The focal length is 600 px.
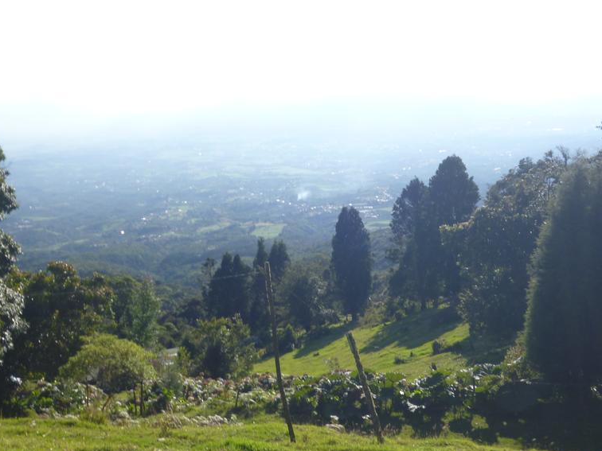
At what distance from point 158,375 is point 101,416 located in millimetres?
4870

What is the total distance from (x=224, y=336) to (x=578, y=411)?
53.0ft

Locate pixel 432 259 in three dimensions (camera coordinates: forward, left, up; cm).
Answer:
(4203, -930, -243)

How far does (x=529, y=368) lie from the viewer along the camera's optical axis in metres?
17.6

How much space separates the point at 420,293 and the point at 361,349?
9829mm

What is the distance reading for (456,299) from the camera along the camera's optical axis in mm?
40700

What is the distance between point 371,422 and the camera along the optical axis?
621 inches

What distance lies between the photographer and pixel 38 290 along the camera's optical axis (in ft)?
68.6

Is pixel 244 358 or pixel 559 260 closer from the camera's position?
pixel 559 260

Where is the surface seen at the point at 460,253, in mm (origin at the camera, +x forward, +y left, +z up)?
(32902, -8820, -1552)

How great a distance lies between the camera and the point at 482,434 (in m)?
15.2

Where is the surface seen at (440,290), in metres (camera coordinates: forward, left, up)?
(42.85, -10.07, -4.72)

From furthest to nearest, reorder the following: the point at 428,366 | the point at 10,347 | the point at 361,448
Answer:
the point at 428,366
the point at 10,347
the point at 361,448

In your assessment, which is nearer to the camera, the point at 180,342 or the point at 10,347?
the point at 10,347

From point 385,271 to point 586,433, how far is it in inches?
2424

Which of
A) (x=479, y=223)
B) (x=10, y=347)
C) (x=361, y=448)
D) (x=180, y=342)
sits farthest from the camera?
(x=180, y=342)

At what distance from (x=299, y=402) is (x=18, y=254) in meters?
9.14

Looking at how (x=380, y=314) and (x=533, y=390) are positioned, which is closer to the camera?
(x=533, y=390)

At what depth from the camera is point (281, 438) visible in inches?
500

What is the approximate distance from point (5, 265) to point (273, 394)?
8455 mm

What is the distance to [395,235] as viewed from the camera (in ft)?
169

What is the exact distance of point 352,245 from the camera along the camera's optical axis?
48.7 metres

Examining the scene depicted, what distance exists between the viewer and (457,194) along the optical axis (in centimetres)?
4306
